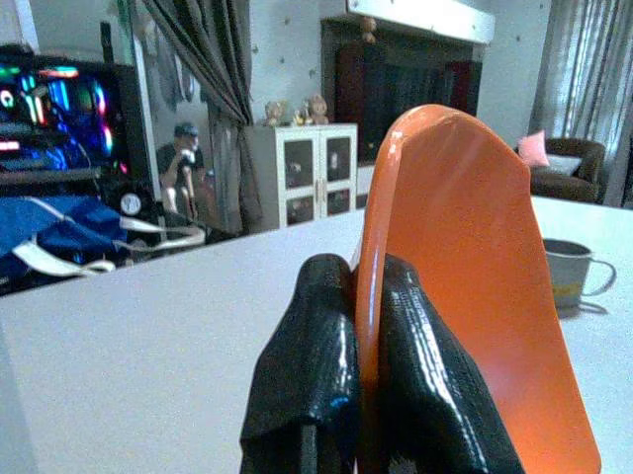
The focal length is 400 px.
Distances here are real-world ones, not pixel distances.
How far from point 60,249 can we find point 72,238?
3.0 centimetres

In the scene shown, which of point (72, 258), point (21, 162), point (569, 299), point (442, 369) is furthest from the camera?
point (21, 162)

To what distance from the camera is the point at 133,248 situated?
0.809m

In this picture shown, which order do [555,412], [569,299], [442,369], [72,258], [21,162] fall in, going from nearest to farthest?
[442,369] < [555,412] < [569,299] < [72,258] < [21,162]

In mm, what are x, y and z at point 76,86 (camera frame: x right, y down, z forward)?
(-618, -382, 1000)

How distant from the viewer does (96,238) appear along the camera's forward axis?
780 mm

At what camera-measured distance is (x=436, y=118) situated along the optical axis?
0.112 m

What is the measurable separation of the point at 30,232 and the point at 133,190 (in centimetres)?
30.8

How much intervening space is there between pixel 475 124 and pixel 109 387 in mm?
398

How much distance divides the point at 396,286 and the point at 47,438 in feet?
1.230

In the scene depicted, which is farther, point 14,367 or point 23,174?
point 23,174

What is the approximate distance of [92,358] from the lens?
16.54 inches

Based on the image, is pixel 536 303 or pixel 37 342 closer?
pixel 536 303

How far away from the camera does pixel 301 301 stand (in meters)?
0.073

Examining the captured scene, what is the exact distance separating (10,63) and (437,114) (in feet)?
3.943

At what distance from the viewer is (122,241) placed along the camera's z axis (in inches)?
32.31

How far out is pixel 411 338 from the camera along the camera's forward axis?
63 millimetres

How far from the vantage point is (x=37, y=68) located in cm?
96.5

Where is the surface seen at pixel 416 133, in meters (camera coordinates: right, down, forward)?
(0.025, -0.027, 0.103)

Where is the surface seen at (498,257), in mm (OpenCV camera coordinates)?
(82, 9, 181)

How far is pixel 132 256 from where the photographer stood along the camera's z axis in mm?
790

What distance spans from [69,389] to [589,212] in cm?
116.4

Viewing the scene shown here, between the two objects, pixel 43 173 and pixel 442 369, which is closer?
pixel 442 369
